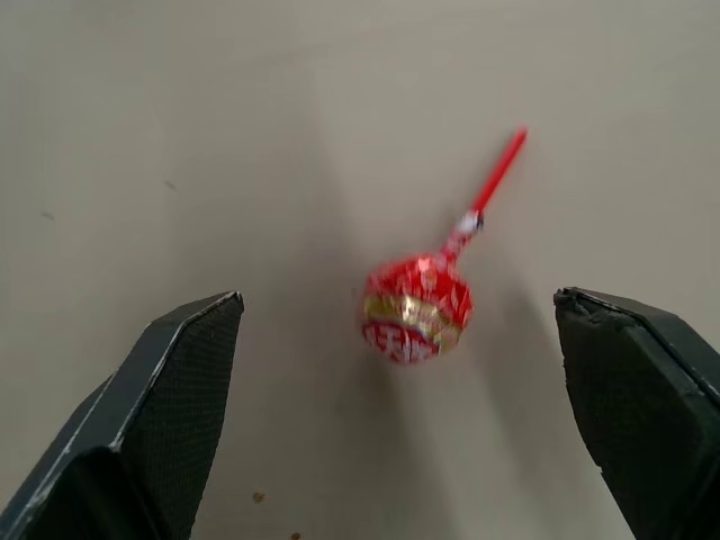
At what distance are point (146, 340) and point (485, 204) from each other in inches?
3.45

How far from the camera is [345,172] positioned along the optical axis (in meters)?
0.132

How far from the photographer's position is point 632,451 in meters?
0.070

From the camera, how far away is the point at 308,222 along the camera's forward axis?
0.128 m

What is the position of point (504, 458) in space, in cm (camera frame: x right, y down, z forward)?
(3.4, 4.3, 9.9)

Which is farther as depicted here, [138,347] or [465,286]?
[465,286]

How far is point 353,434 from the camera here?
0.341 feet

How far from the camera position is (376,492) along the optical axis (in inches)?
3.94

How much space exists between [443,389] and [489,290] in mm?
28

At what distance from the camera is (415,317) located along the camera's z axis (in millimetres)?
94

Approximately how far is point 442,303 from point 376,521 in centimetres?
5.1

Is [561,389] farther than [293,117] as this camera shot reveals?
No

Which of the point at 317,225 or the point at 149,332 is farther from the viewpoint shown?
the point at 317,225

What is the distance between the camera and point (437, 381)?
107mm

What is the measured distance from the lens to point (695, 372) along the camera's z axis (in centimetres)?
6.1

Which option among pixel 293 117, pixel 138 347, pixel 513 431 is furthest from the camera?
pixel 293 117

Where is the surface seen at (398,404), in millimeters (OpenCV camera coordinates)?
(11, 32, 106)

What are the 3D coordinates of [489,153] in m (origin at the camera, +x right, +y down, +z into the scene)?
(0.039, -0.033, 0.126)

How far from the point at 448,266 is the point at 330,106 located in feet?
0.224

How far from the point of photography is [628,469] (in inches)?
2.79

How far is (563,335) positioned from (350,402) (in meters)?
0.050

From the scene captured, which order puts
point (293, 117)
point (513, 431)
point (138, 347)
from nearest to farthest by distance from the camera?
point (138, 347) < point (513, 431) < point (293, 117)

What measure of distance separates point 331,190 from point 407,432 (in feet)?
0.228
